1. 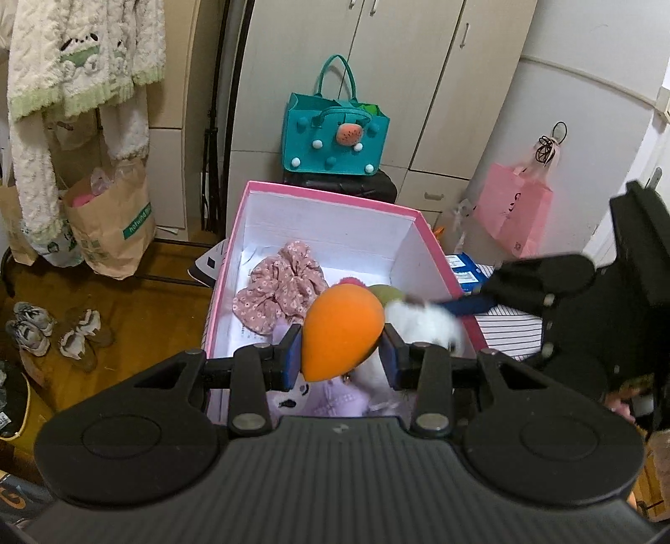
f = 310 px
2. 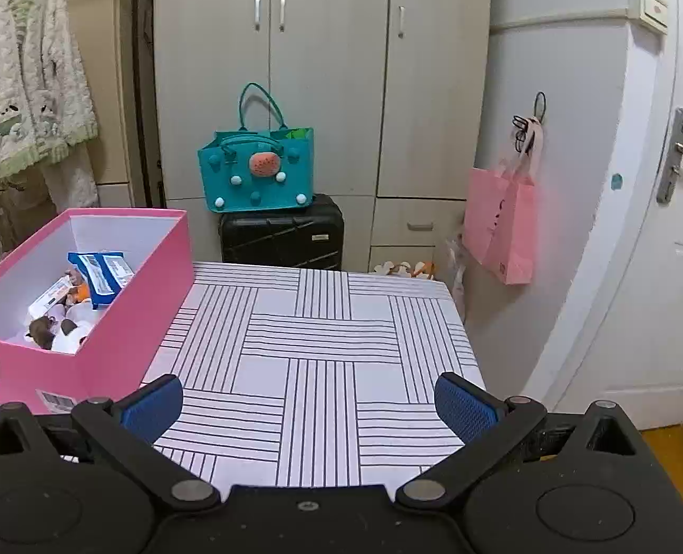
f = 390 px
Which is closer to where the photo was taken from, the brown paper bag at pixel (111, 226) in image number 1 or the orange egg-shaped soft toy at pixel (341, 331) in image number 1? the orange egg-shaped soft toy
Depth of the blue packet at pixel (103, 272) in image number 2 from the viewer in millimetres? 402 millimeters
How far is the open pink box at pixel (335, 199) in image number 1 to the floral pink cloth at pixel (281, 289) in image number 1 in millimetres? 113 millimeters
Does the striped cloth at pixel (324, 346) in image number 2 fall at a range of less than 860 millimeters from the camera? yes
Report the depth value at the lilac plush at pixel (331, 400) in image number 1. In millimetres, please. 211 millimeters
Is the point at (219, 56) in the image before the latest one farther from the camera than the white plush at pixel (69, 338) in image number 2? yes
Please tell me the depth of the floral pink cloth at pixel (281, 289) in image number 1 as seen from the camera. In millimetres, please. 297 millimeters
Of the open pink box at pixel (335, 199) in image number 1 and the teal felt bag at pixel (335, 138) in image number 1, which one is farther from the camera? the teal felt bag
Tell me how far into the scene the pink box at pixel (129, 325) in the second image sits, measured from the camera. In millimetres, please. 322 millimeters
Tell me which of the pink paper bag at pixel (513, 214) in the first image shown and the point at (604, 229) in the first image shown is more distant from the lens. the pink paper bag at pixel (513, 214) in the first image shown
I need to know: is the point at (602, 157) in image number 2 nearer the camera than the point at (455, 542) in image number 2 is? no
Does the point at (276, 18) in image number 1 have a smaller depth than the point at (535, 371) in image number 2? yes
